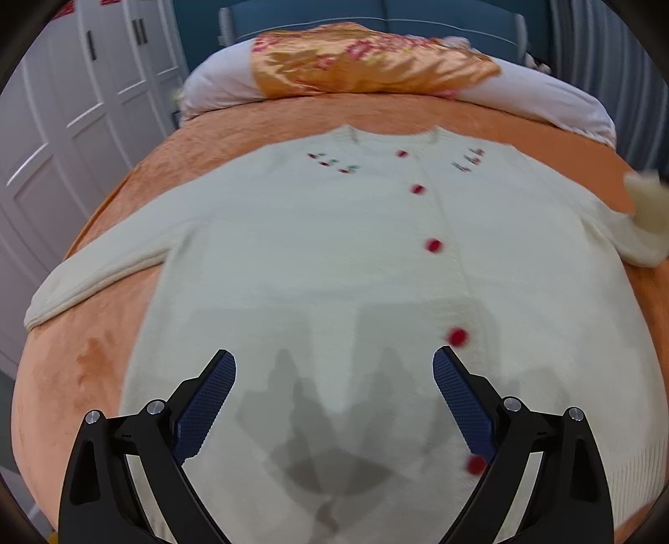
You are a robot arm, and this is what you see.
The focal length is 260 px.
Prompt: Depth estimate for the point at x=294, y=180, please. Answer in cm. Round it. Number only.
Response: 29

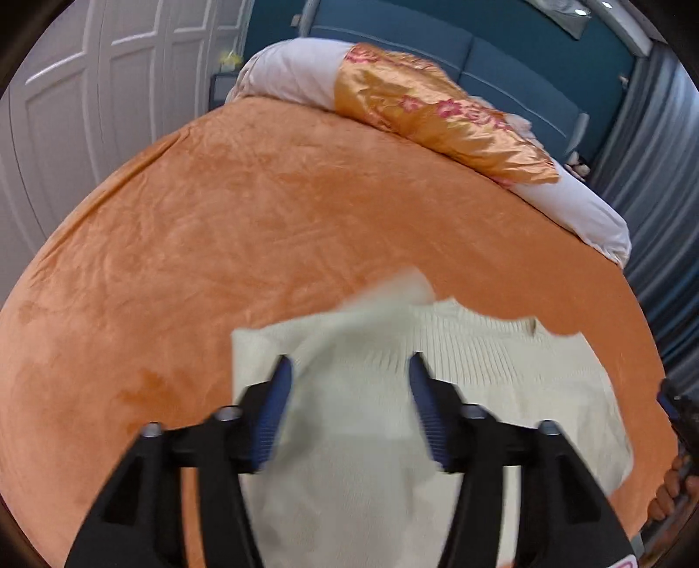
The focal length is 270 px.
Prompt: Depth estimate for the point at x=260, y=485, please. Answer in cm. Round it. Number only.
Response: 14

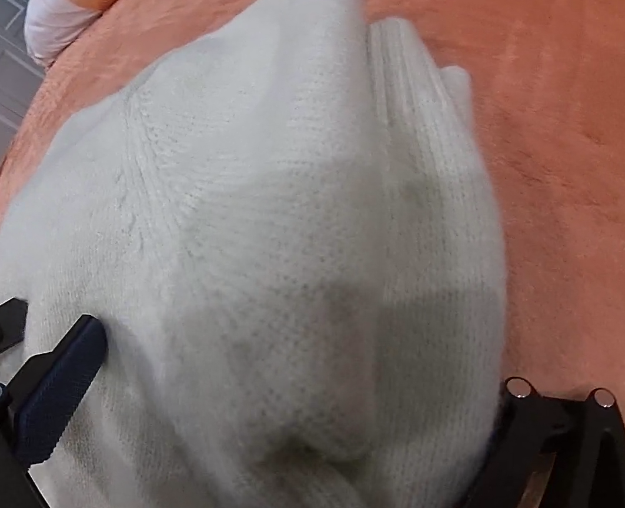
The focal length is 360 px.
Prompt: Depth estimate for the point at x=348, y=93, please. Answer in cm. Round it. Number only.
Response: 8

